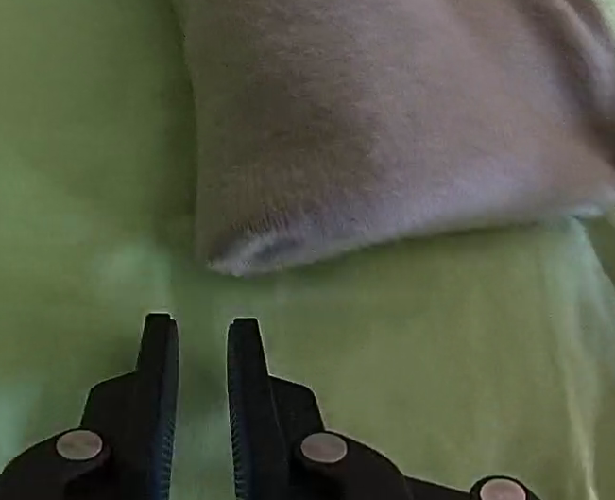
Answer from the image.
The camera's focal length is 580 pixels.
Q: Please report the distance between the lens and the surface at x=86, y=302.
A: Around 128 millimetres.
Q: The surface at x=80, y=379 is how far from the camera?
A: Its depth is about 121 millimetres.
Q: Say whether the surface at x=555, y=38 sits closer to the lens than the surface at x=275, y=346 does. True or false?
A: false
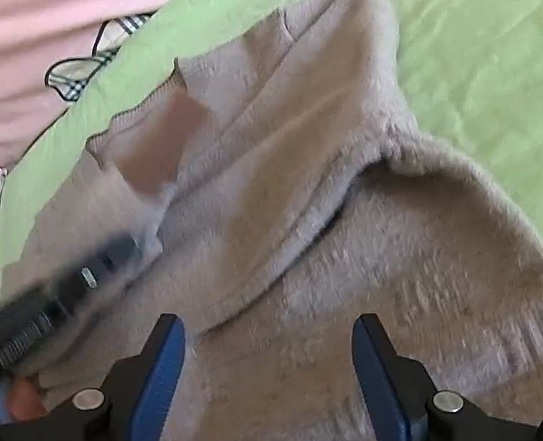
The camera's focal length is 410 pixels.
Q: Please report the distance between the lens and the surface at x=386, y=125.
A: Around 149 millimetres.
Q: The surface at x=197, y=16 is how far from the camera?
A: Its depth is about 388 millimetres.
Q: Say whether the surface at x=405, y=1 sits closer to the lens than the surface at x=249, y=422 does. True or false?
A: false
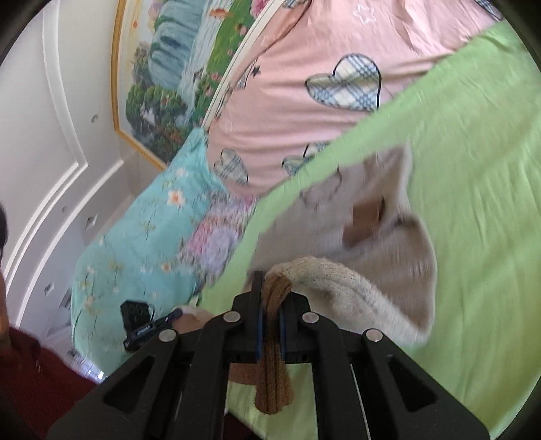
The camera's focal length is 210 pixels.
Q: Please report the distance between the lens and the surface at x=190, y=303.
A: Around 791 millimetres.
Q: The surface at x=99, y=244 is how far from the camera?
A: Its depth is about 682 millimetres.
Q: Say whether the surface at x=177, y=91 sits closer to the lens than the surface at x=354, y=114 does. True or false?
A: false
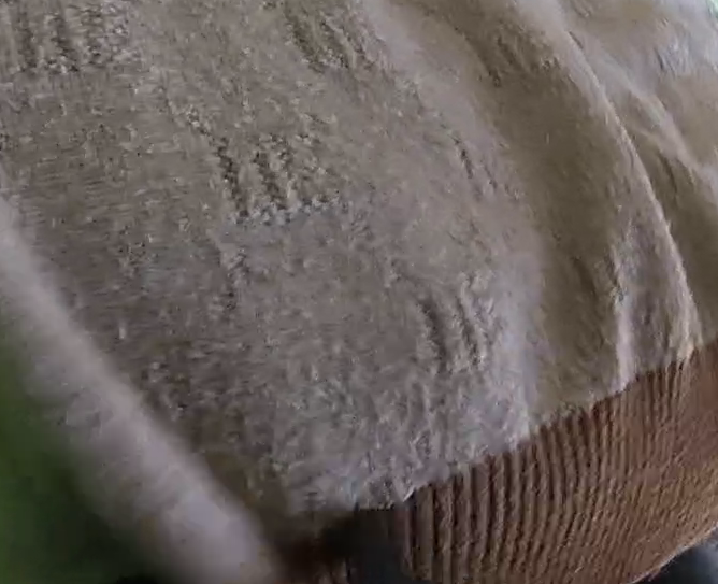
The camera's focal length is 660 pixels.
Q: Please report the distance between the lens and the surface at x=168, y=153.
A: Around 118 millimetres.
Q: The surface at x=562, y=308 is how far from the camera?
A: Its depth is about 151 millimetres.
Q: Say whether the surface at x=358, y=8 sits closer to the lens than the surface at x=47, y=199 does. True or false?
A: false
